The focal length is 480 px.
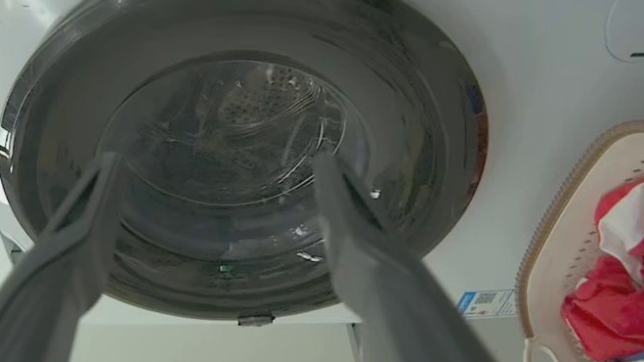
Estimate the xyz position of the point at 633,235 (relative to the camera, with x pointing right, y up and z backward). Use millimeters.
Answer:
(296, -50, -541)

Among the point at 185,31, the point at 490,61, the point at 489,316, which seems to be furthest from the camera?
the point at 489,316

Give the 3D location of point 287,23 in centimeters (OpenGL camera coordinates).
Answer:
(-2.7, 12.6, -38.0)

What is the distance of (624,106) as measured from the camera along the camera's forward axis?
57.4 cm

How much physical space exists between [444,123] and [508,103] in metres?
0.101

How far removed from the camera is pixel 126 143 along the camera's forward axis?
478 millimetres

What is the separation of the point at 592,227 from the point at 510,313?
0.294 metres

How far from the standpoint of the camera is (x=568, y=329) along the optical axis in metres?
0.626

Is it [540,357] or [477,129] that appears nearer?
[477,129]

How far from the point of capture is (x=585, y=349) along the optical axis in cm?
58.6

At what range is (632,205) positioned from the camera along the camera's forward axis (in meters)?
0.536

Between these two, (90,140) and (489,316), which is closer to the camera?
(90,140)

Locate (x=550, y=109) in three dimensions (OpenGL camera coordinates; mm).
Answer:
(232, 77, -555)

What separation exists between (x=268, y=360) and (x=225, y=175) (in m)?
1.025

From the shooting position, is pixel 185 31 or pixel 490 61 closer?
pixel 185 31

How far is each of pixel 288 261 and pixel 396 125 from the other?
0.251 metres

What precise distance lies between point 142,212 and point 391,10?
1.228 ft

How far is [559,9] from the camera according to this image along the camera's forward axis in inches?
18.72

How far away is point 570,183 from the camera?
0.547 metres

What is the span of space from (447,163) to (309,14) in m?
0.220

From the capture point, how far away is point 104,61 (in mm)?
364

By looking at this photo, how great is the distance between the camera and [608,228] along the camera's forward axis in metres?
0.566

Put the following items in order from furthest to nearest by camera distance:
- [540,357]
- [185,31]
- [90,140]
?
[540,357] → [90,140] → [185,31]
